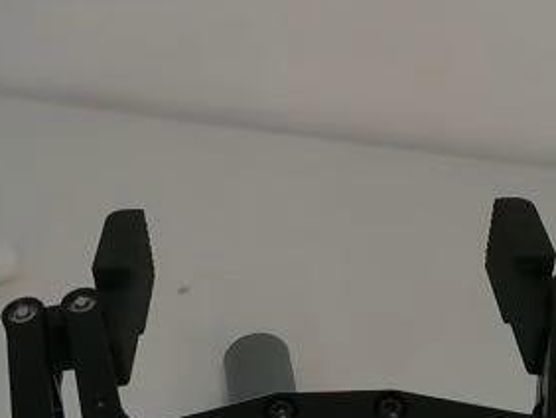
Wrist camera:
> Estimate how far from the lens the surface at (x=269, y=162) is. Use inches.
The z-distance from the camera to the surface at (x=269, y=162) is 18.3 inches.
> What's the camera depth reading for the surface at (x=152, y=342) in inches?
The camera is separated from the surface at (x=152, y=342) by 13.9 inches.
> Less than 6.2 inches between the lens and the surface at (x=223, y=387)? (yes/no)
no
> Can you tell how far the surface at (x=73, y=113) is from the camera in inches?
The surface at (x=73, y=113) has a depth from the camera of 19.6 inches.
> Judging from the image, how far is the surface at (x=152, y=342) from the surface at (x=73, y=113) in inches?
Going straight from the surface at (x=152, y=342) to the surface at (x=73, y=113) covers 8.0 inches.
